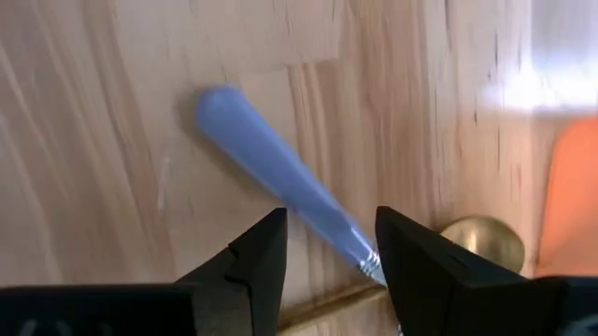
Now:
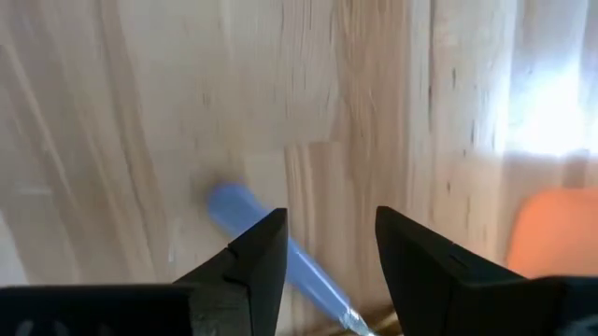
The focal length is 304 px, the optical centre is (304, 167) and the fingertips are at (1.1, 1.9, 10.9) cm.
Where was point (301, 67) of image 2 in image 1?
out of view
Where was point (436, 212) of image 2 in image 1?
[465, 148]
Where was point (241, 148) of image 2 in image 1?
[238, 64]
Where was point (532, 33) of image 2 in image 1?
out of view
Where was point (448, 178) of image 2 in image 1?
[474, 108]
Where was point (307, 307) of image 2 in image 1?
[325, 255]
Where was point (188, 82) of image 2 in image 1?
out of view
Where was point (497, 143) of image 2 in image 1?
[523, 64]
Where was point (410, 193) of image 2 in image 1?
[434, 126]
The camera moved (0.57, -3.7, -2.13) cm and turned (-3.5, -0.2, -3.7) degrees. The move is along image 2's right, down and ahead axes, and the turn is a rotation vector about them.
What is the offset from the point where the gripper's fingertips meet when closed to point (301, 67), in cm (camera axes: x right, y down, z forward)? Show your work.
Match in image 1: out of view, so can't triangulate
Estimated depth ≈ 12.7 cm
Right of the camera = (x - centre x) * depth / focal length = (301 - 304) * 12.7 / 304 = -0.1 cm
Down from the camera = (y - centre y) * depth / focal length = (67 - 167) * 12.7 / 304 = -4.2 cm
From the fingertips = (right, down, depth) - fingertips = (-0.1, -4.2, 12.7) - (1.1, 1.9, 10.9) = (-1.2, -6.1, 1.8) cm
Between the fingers? no
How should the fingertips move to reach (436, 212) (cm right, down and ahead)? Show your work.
Match in image 1: (465, 148)
Lens distortion: small
Without the rotation = (465, 148) rotated by (3.5, 0.2, 3.7) degrees = (469, 140)
Disparity in y = 140 - 212 = -72 px
Pixels from centre = 140 - 167 = -27 px
Depth = (focal length * move down - pixels from centre * move ahead) / disparity = (304 * (-3.7) - (-27) * (-2.13)) / (-72) = (-1124.8 - 57.51) / (-72) = -1182.31 / (-72) = 16.4 cm
Right of the camera = (x - centre x) * depth / focal length = (436 - 304) * 16.4 / 304 = 7.1 cm
Down from the camera = (y - centre y) * depth / focal length = (212 - 167) * 16.4 / 304 = 2.4 cm
From the fingertips = (right, down, depth) - fingertips = (7.1, 2.4, 16.4) - (1.1, 1.9, 10.9) = (6.0, 0.5, 5.5) cm
Between the fingers? no
